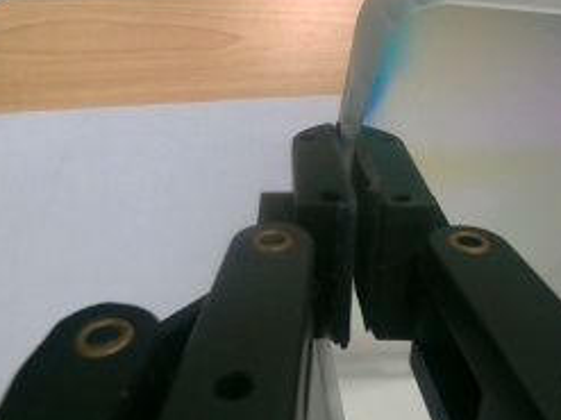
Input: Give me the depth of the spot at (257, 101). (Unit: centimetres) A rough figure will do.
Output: 24
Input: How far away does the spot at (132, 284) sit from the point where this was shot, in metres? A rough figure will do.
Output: 0.20
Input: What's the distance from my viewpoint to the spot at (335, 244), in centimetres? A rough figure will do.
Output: 9
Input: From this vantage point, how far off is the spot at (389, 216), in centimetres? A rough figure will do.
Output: 8
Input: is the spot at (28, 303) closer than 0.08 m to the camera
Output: No.
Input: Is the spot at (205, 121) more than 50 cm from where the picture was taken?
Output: No.
